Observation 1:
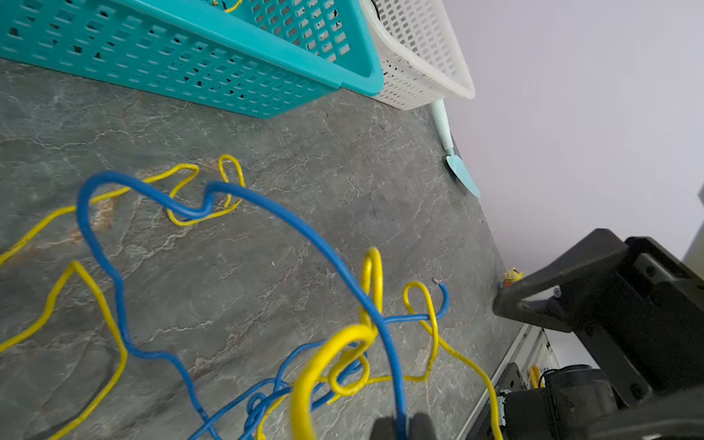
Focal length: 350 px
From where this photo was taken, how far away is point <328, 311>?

30.1 cm

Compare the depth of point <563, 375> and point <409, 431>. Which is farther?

point <563, 375>

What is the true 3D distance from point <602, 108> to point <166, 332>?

70.7 cm

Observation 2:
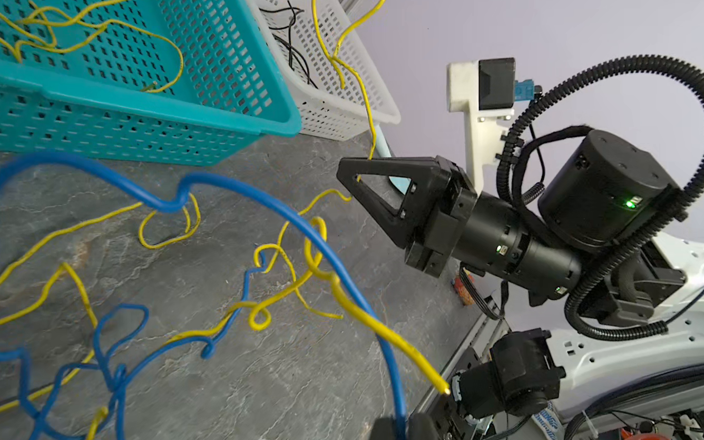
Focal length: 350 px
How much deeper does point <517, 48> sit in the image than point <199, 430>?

41.7 cm

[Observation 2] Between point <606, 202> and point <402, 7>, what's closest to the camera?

point <606, 202>

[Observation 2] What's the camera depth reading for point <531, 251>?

25.3 cm

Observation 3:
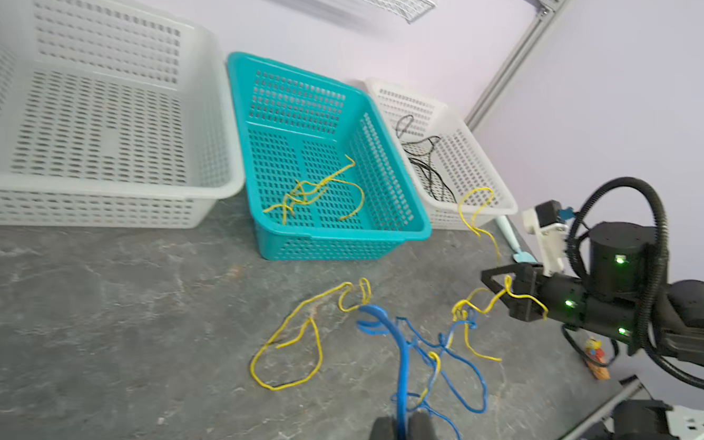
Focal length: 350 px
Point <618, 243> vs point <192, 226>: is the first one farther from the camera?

no

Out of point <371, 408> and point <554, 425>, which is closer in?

point <371, 408>

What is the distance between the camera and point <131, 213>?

42.9 cm

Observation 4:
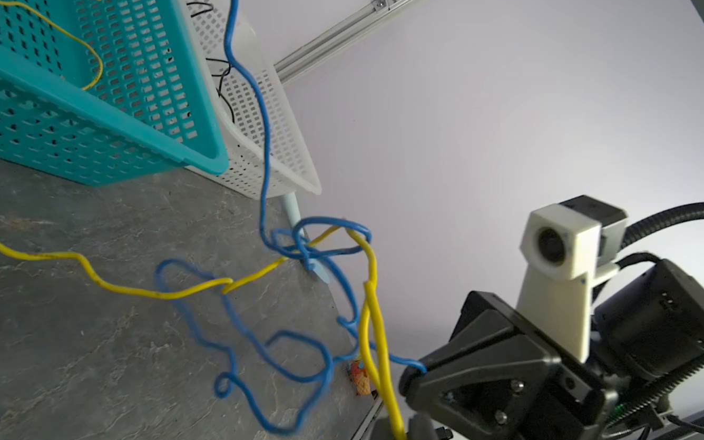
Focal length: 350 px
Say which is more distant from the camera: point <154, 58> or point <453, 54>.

point <453, 54>

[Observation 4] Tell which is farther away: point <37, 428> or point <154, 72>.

point <154, 72>

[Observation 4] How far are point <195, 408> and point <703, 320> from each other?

38.1 cm

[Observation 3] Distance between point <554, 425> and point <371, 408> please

32.3 cm

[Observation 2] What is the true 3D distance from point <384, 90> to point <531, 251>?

43.1 cm

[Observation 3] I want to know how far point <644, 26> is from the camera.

68.1 cm

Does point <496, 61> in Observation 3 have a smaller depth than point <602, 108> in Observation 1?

no

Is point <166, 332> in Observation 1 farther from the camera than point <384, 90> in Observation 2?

no

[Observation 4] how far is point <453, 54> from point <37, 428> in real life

85.5 cm

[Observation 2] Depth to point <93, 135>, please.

28.5 cm

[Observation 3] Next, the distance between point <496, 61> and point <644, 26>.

32.2 cm

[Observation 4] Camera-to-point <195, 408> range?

32.0 cm

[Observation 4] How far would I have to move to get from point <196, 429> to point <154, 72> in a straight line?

31.1 cm

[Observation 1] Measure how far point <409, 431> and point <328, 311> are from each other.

22.3 cm

